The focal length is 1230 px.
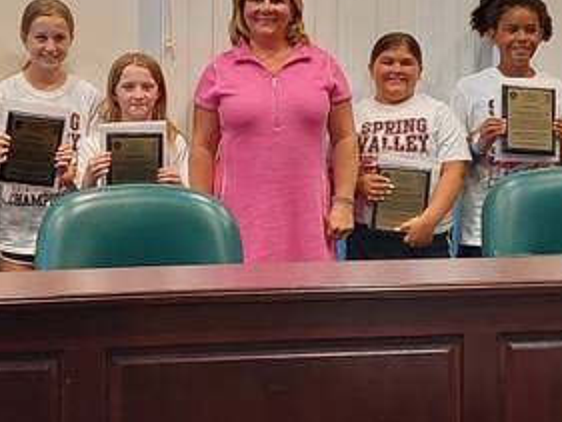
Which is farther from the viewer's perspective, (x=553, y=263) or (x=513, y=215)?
(x=513, y=215)

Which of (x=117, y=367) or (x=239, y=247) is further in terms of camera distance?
(x=239, y=247)

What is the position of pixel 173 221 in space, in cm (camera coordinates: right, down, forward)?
(-25, 2, 283)

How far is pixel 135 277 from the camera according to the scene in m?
2.28

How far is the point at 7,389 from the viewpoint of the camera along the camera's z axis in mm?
2064

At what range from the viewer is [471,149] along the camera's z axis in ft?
14.8

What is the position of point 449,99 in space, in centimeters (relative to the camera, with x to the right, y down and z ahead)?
(65, -44, 483)

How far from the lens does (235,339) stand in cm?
215

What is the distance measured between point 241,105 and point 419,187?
69 cm

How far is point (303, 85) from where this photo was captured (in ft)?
13.3

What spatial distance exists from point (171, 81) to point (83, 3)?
1.45 ft

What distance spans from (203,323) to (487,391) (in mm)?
533

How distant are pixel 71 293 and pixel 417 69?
8.61 ft

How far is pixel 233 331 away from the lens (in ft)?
7.05

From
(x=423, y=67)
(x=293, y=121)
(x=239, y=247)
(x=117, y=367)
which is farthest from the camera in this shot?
(x=423, y=67)

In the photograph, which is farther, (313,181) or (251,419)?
(313,181)

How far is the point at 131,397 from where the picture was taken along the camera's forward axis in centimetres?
211

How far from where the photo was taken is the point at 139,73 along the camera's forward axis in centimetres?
419

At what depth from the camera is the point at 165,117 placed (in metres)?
4.37

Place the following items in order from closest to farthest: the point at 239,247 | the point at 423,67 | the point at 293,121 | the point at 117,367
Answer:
the point at 117,367 < the point at 239,247 < the point at 293,121 < the point at 423,67

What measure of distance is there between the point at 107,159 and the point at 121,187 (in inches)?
46.4

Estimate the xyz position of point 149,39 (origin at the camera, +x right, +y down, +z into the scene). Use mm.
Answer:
(-502, -652, 4656)

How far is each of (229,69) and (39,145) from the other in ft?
2.22
